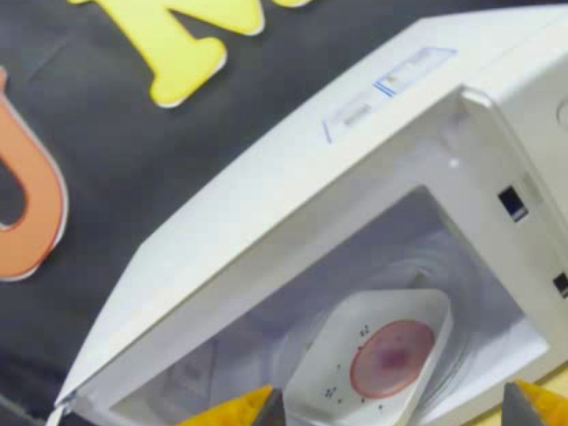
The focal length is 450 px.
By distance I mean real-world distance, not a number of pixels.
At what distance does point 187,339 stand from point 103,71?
48.8cm

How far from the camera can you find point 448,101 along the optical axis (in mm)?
169

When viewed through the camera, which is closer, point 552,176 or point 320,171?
point 552,176

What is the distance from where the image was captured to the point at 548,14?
0.172 meters

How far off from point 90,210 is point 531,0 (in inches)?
28.44

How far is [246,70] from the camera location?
55.2 centimetres

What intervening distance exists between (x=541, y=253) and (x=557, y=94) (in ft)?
0.350

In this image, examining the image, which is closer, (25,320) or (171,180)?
(171,180)

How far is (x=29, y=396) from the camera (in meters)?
0.717

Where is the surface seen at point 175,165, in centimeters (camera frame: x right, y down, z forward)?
(-15.3, -7.3, 59.0)

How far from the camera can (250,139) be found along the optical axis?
58.4cm

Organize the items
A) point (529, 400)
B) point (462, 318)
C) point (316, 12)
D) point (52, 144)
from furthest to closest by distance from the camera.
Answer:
point (52, 144)
point (316, 12)
point (462, 318)
point (529, 400)

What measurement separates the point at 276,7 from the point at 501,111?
0.465 metres

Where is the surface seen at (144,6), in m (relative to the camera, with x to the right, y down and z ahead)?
(-0.211, -0.322, 0.525)

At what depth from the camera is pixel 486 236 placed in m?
0.199

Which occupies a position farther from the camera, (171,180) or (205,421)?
(171,180)

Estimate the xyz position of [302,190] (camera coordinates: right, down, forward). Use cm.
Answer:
(0.8, -1.2, 20.2)

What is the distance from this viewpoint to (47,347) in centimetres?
68.9

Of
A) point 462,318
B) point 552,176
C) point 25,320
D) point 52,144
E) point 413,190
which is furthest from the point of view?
point 25,320

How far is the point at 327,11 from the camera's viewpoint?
1.685 feet

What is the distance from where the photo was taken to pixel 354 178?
184 millimetres

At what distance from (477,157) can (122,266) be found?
0.585 meters

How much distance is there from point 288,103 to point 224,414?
1.634ft
